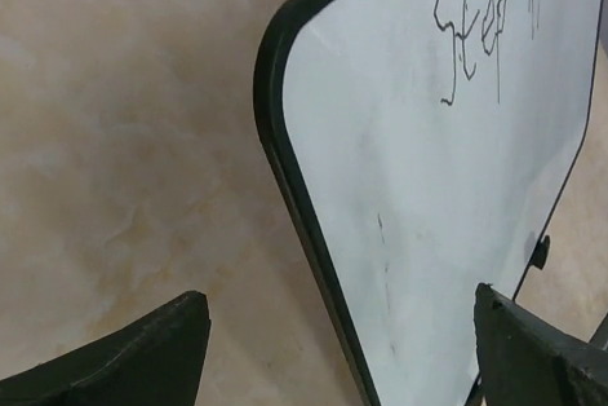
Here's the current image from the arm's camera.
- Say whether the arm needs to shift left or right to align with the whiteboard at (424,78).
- right
